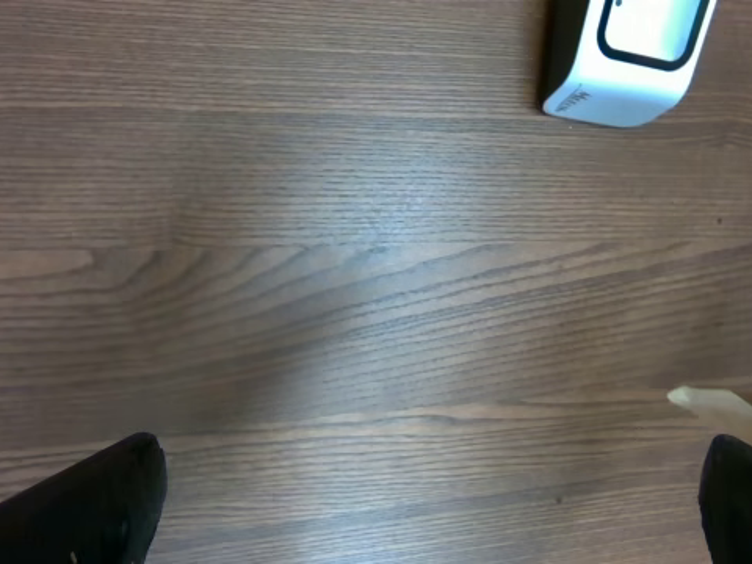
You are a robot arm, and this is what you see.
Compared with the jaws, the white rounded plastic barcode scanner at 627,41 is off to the right.
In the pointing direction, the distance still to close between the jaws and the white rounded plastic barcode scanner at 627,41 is 0.29 m.
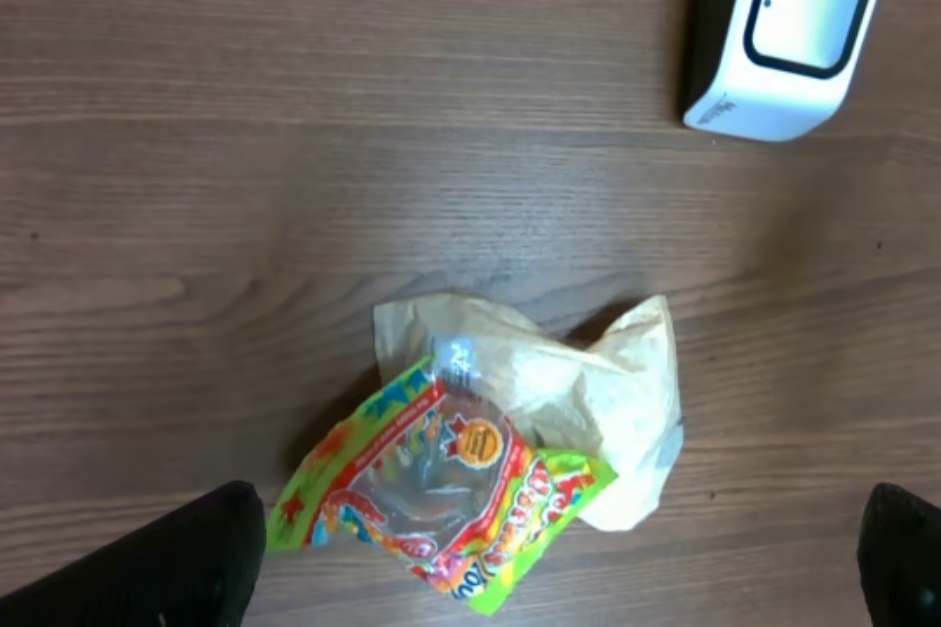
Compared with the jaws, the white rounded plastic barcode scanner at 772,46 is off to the right.
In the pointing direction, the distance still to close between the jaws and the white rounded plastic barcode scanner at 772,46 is 0.29 m.
